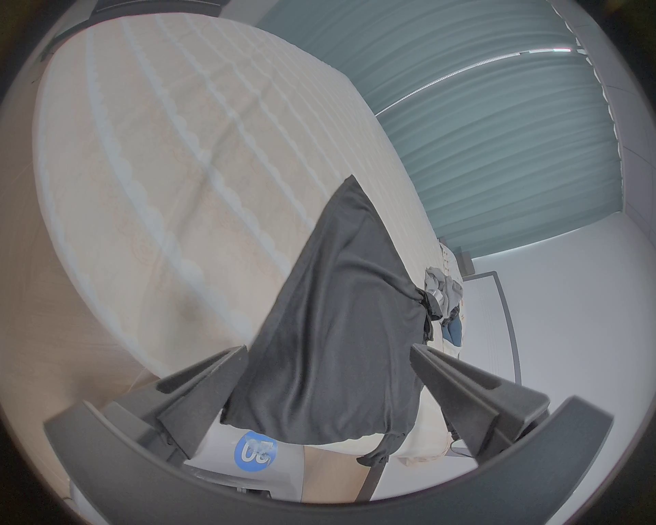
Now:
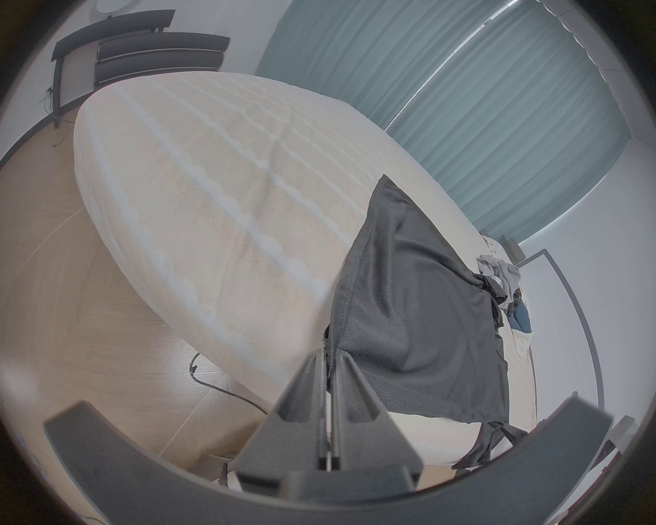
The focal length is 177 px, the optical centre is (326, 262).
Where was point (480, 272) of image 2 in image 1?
[424, 285]
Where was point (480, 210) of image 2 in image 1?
[448, 217]
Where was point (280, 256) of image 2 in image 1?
[199, 285]
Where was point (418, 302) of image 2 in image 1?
[343, 327]
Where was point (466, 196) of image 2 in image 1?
[438, 201]
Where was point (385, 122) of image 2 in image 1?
[379, 106]
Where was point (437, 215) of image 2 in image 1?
[399, 223]
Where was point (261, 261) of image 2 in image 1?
[179, 291]
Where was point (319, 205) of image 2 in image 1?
[259, 215]
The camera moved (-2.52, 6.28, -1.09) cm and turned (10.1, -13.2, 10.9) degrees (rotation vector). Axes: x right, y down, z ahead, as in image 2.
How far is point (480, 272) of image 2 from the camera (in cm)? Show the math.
In image 1: (424, 285)
Lens distortion: too large to triangulate
Depth by eye ≈ 51.5 cm
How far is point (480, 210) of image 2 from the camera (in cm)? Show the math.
In image 1: (448, 217)
Lens distortion: too large to triangulate
Depth by eye ≈ 128.5 cm
